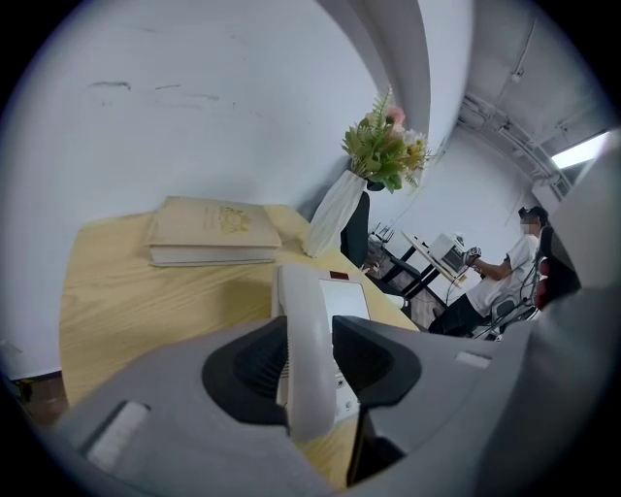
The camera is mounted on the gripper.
The surface at [284, 239] appears at a camera distance of 0.378 m.
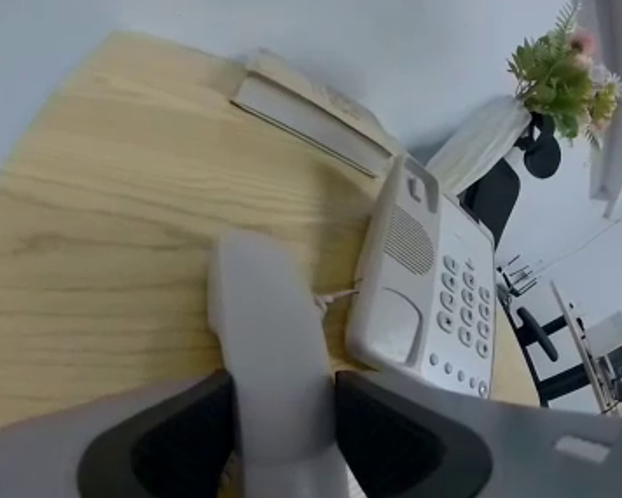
The handset at [255, 310] appears at a camera distance of 0.108 m.
